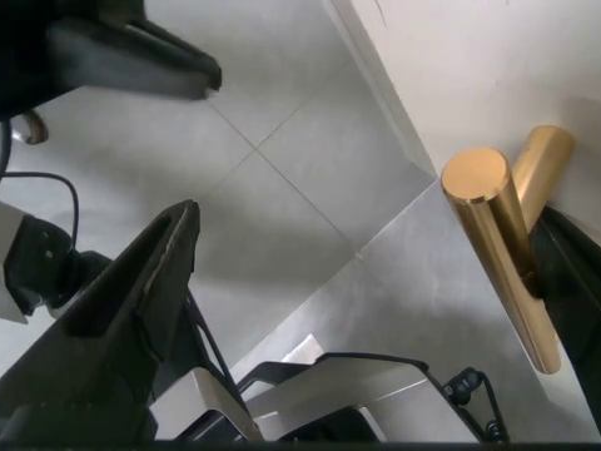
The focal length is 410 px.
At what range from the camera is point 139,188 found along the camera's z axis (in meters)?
0.631

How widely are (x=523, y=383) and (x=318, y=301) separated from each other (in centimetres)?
45.7

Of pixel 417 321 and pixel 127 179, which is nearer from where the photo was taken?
pixel 127 179

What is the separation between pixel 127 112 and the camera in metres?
0.550

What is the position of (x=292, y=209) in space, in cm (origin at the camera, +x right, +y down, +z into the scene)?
(-1.4, -3.0, 77.9)

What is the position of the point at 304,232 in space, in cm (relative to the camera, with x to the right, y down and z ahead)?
(1.1, 1.4, 83.4)

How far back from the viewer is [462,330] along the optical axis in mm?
750

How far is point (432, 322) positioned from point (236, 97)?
549mm

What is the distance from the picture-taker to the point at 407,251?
0.887m

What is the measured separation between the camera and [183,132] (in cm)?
59.7

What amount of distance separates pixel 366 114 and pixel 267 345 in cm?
59.3

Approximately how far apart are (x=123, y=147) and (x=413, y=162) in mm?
535

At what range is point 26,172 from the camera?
55.6 centimetres

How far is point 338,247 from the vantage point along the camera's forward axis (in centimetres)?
90.4

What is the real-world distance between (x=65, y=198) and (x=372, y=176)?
0.519 metres

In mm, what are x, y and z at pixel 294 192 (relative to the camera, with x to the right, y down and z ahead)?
(-9, -61, 753)

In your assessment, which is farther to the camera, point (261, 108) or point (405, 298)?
point (405, 298)

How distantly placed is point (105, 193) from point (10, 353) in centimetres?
35.5

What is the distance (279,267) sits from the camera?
0.870 m

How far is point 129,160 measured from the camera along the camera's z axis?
0.597m

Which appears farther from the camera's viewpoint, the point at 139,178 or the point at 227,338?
the point at 227,338
